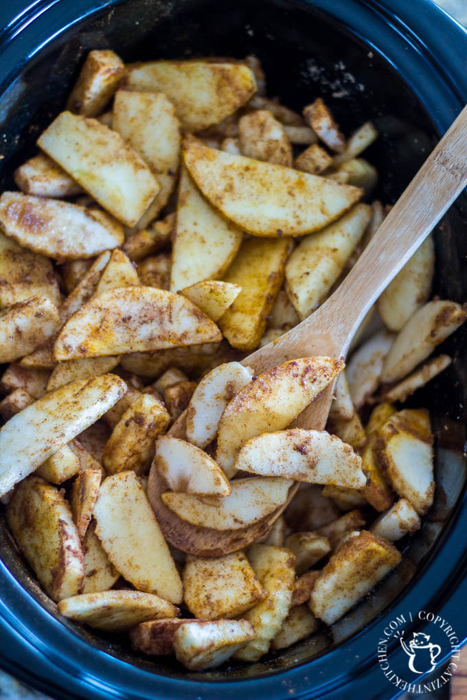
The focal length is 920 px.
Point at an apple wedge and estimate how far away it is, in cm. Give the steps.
Pixel: (265, 193)
Edge pixels: (187, 167), (341, 215)
Apparent span = √((341 − 187)² + (215 − 167)²) = 161 px
True span ≈ 6.6 cm
Distance from the camera = focal length × true span ÷ apparent span = 920 × 6.6 ÷ 161 = 37.7 cm
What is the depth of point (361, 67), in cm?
37.8
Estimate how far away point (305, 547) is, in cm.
36.6
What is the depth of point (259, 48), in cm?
39.8
